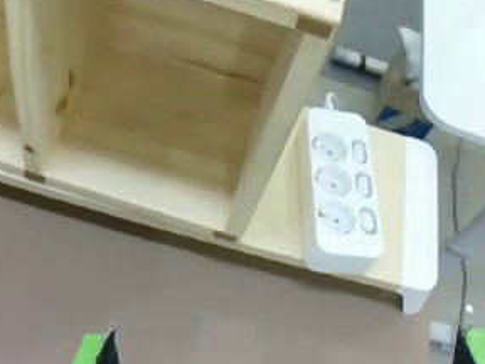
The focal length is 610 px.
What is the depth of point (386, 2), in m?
2.584
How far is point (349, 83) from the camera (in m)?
2.232
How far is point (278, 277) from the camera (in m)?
0.626
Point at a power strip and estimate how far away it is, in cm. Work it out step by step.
Pixel: (342, 182)
Edge pixels: (302, 190), (376, 190)
Size in the image = 376 − 302 = 74 px
True size ≈ 7.5 cm
Distance = focal length × true size / size in the image = 610 × 7.5 / 74 = 61.8 cm
